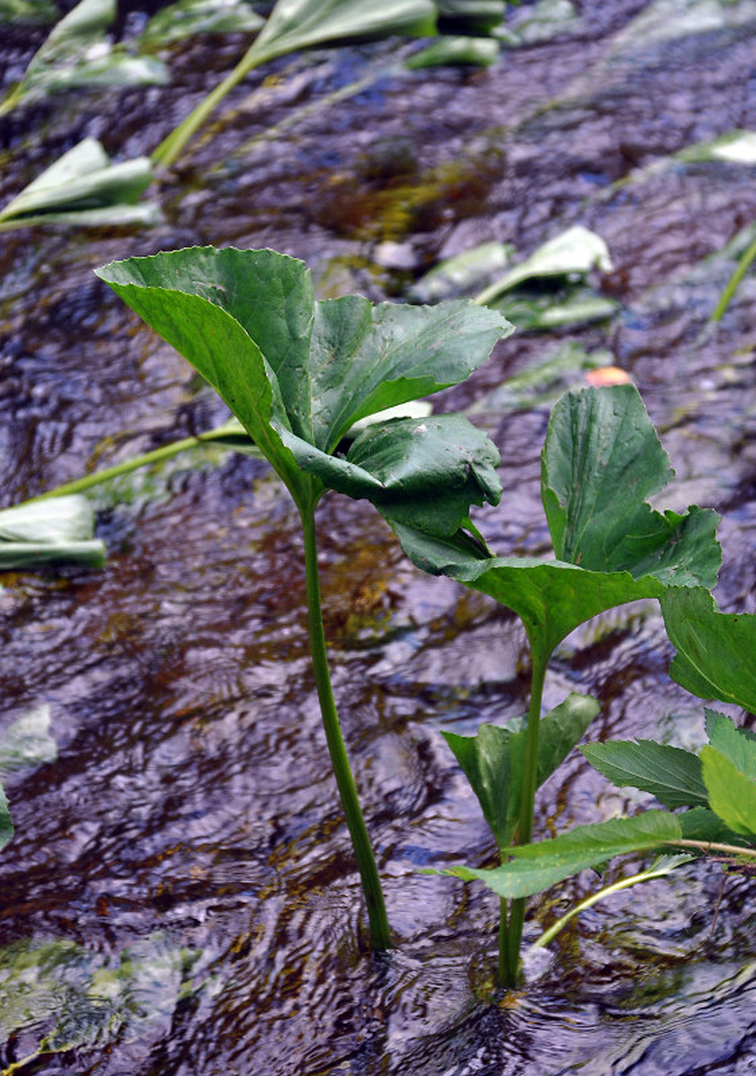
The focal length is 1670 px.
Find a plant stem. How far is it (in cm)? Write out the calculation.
Position in the image: (336, 744)
Edge pixels: (300, 510), (381, 946)
Size in pixels = √((381 − 300)² + (946 − 510)²) = 443 px
True size ≈ 28.0 cm
Distance = focal length × true size / size in pixels = 1670 × 28.0 / 443 = 105.6 cm
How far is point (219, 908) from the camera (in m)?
1.203
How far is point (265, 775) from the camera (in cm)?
134.2
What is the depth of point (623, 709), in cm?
138.4
